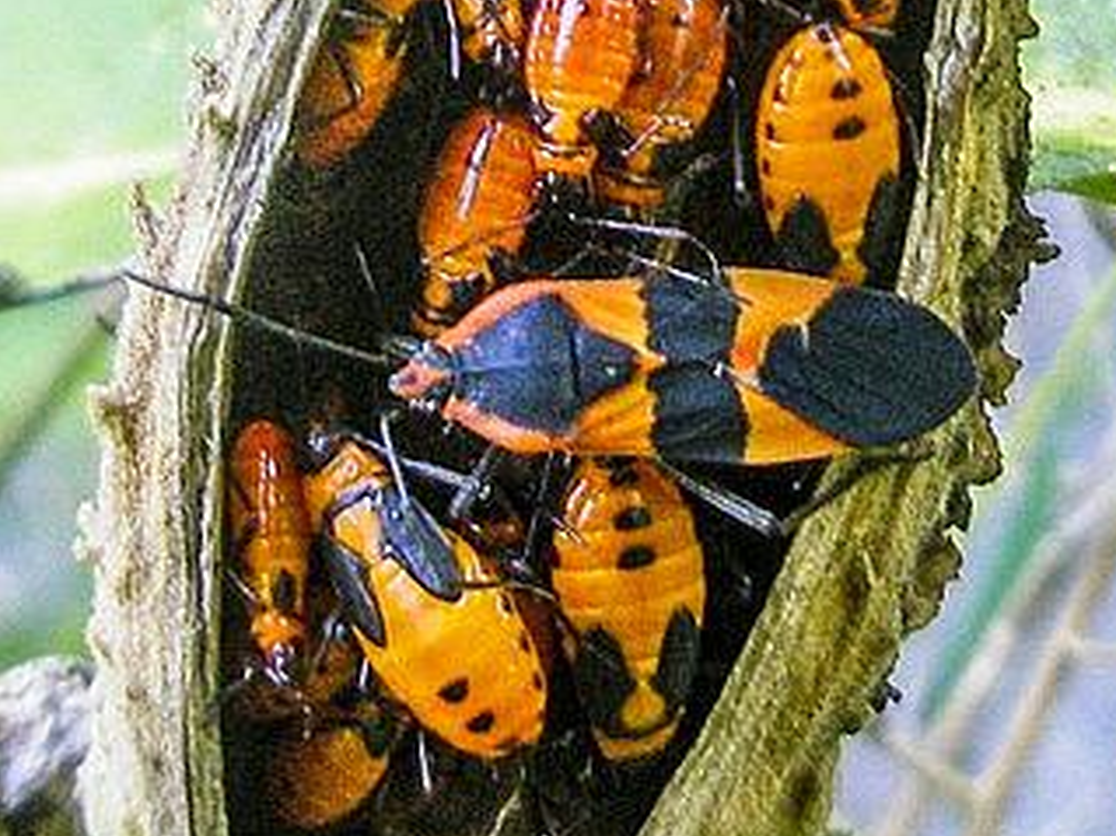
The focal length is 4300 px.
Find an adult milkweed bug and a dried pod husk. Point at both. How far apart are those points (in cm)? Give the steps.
Adult milkweed bug: pixel (690, 372), depth ~ 12.0 cm
Dried pod husk: pixel (830, 624), depth ~ 11.8 cm
Offset in the image plane ~ 0.8 cm
Depth offset = 12.0 - 11.8 = 0.2 cm
Total distance = sqrt(offset in the image plane**2 + depth offset**2) = sqrt(0.8**2 + 0.2**2) = 0.8 cm
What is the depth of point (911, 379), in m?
0.117
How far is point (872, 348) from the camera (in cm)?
11.7
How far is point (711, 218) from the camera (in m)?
0.123
